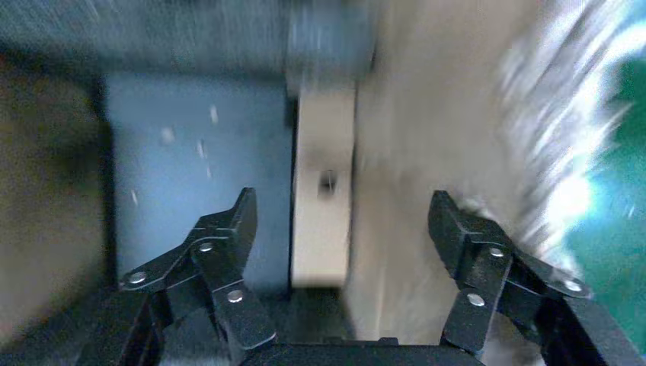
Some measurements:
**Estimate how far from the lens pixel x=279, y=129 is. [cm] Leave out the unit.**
32.7

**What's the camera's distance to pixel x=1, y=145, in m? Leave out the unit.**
0.236

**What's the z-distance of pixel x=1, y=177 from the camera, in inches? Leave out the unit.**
9.3

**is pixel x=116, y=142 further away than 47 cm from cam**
no

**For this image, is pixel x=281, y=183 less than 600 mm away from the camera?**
yes

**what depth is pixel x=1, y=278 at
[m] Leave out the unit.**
0.241

